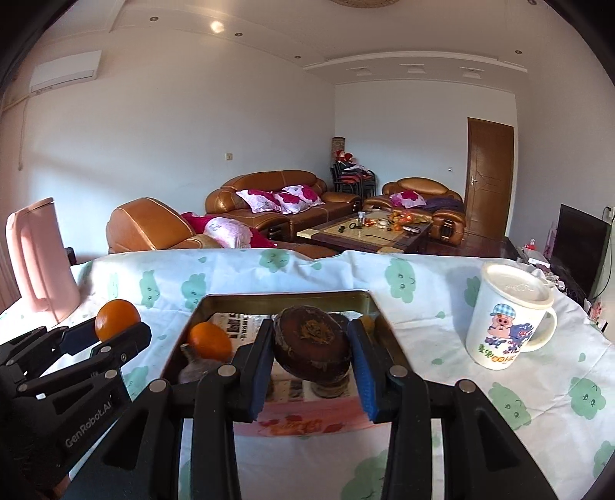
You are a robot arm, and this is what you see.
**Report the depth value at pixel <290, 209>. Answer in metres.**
2.62

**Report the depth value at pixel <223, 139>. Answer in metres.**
2.47

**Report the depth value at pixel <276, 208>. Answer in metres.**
2.47

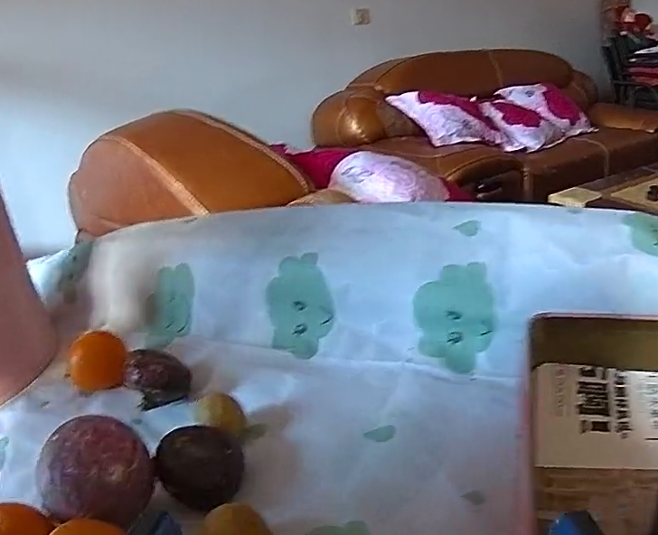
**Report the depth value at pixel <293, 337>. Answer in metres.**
0.33

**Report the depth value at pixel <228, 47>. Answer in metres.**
2.42

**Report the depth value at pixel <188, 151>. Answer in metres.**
1.27

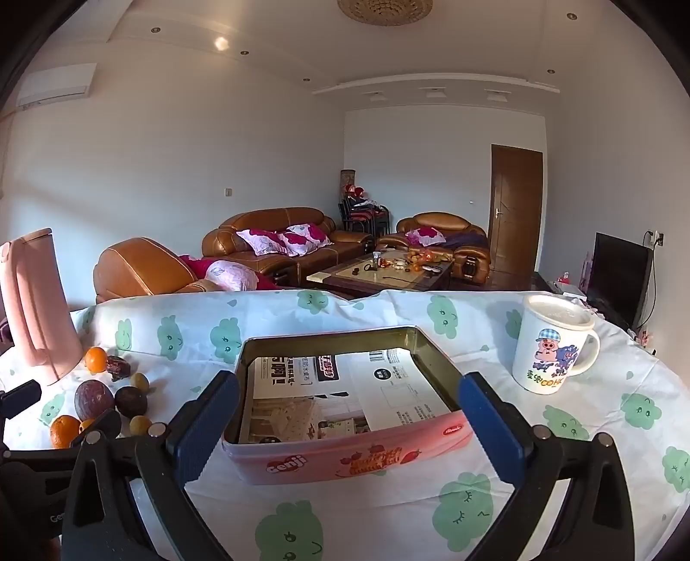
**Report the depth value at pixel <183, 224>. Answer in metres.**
2.18

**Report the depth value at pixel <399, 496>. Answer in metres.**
0.15

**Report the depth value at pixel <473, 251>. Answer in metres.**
3.06

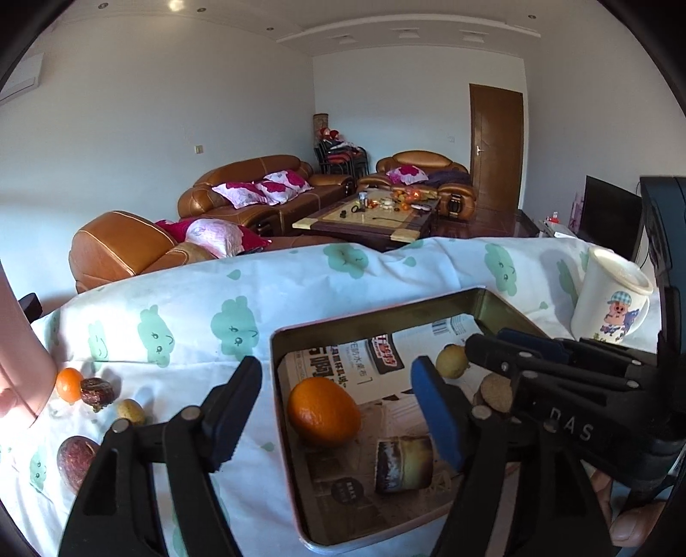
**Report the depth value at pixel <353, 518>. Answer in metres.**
0.11

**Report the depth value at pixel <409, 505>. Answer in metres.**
0.11

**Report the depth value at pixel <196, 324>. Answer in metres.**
0.22

